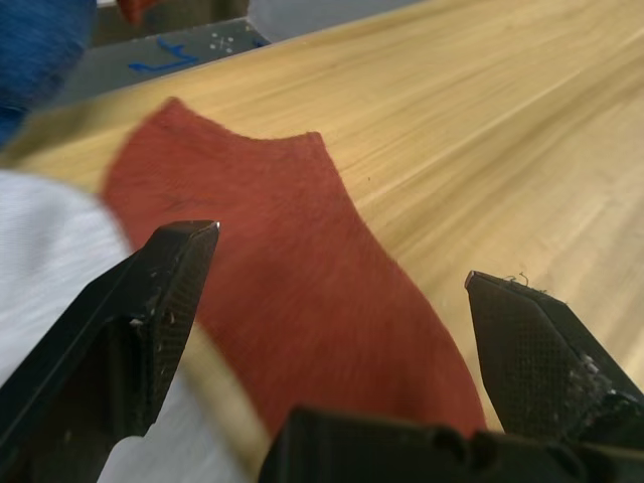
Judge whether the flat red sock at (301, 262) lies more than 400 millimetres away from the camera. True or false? false
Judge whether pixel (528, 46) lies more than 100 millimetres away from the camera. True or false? true
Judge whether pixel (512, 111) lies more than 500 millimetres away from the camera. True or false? false
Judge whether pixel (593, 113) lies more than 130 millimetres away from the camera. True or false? true
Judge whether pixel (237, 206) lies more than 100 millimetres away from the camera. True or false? true
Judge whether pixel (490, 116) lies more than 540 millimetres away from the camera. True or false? false
